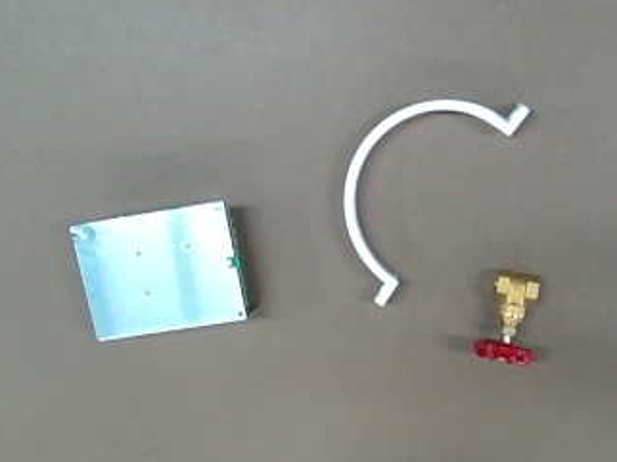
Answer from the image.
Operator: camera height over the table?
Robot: 24 inches.
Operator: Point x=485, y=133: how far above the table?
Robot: 0 inches.
